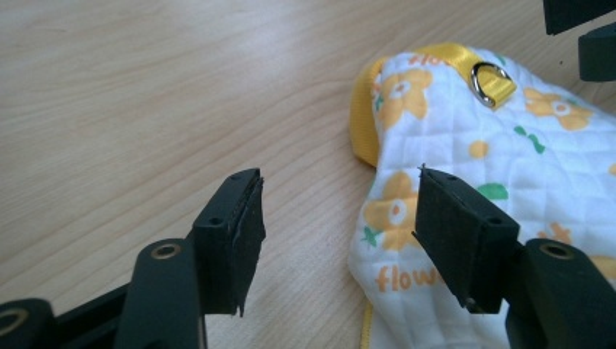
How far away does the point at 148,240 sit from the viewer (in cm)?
15.1

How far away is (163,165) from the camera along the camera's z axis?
17.3cm

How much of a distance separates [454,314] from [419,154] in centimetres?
5.7

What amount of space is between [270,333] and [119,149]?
0.426ft

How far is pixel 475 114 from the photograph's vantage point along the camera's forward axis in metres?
0.122

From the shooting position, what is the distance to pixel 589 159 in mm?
119

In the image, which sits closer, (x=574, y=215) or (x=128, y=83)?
(x=574, y=215)

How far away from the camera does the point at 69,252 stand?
14.6 cm

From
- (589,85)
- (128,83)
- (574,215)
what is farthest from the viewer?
(589,85)

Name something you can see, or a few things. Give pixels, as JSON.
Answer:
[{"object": "metal ring", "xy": [490, 82]}]

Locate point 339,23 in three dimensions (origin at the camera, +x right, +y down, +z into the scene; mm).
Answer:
(24, -119, 248)

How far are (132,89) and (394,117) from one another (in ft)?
0.552

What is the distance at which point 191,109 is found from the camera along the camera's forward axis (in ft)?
0.638

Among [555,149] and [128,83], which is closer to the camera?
[555,149]

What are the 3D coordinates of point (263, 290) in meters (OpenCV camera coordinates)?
(-0.020, 0.052, 0.142)

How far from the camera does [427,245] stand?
0.089 metres

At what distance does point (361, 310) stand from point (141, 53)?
216 millimetres

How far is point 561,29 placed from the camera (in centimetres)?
16.7
